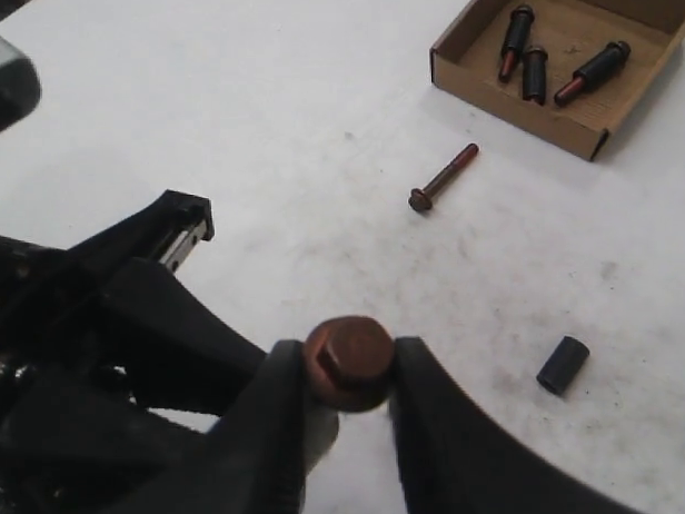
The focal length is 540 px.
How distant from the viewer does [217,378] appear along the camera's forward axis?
17.0cm

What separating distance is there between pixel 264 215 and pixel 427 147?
143 millimetres

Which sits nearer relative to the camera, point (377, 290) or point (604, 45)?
point (377, 290)

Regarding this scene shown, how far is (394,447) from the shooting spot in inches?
14.01

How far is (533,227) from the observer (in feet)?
1.313

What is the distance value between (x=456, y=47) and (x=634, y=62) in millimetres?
144

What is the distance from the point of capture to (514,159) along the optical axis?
42.4 centimetres

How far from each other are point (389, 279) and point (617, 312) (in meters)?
0.153

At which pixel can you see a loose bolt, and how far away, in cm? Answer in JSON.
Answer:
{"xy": [443, 176], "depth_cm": 41.6}

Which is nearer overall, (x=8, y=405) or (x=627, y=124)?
(x=8, y=405)

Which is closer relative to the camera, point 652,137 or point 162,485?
point 162,485

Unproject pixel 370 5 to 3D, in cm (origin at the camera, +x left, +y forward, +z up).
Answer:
(-2.7, 51.1, 23.9)

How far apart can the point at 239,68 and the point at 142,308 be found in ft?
1.284

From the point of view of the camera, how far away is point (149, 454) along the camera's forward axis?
139mm

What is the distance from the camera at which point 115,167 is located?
1.565ft

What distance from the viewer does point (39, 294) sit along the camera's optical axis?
158mm

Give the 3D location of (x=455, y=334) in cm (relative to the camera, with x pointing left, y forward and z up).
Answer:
(-7.7, 37.8, -5.3)

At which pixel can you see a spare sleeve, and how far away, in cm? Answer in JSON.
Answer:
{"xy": [563, 365], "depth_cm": 34.7}

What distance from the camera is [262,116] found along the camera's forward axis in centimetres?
47.7
